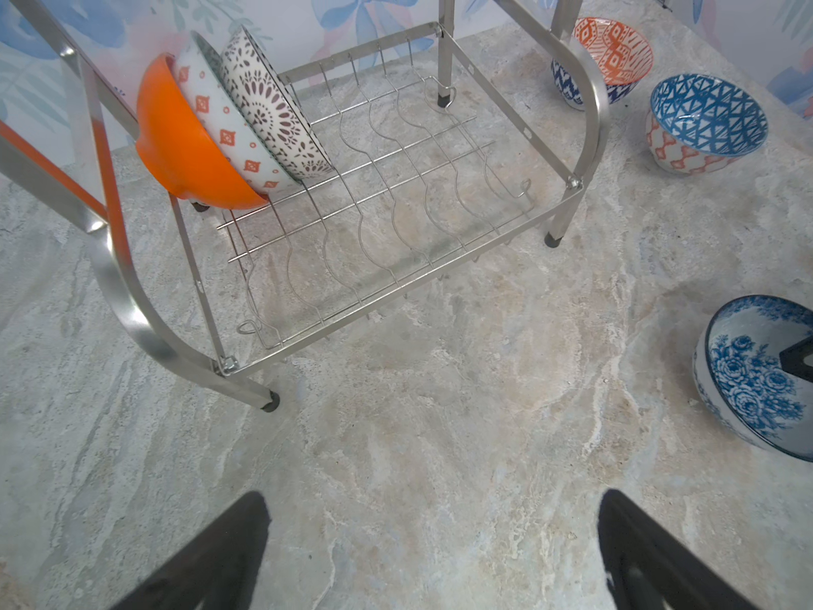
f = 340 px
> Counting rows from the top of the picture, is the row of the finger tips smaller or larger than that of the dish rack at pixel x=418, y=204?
The row number is larger for the finger tips.
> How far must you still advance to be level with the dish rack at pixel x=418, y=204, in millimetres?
Looks like 327 millimetres.
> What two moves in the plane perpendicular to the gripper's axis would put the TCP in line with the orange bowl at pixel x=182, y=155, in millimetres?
To center the orange bowl at pixel x=182, y=155 on the tool axis, the gripper moves 175 millimetres left and 72 millimetres up.
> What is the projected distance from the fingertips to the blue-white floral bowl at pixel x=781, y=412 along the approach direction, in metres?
0.152 metres forward.
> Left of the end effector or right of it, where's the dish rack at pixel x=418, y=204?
Left for the dish rack at pixel x=418, y=204.
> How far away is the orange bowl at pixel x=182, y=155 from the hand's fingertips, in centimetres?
About 27.8 centimetres straight-line.
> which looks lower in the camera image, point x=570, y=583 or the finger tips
In the camera image, point x=570, y=583 appears lower than the finger tips.
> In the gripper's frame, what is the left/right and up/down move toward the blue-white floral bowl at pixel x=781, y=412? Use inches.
The alignment correction needed for the blue-white floral bowl at pixel x=781, y=412 in the gripper's own frame is 11.4 inches right and 4.2 inches down.
